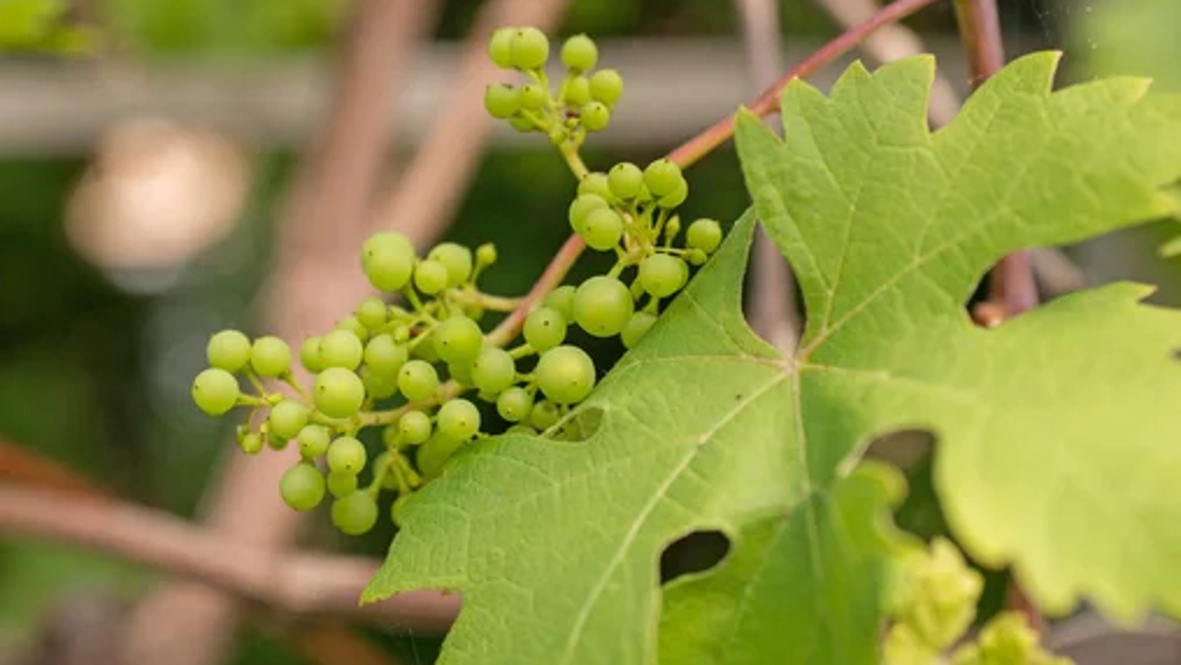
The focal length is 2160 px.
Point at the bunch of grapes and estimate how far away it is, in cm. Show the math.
Location: (445, 335)
Edge pixels: (282, 480), (673, 163)
Size in pixels = √((673 − 282)² + (480 − 163)²) = 503 px
Actual size ≈ 7.4 cm
Depth = focal length × actual size ÷ size in pixels = 2160 × 7.4 ÷ 503 = 31.8 cm
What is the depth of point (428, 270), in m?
0.320
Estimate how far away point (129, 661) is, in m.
0.605
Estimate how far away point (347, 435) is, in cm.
32.0
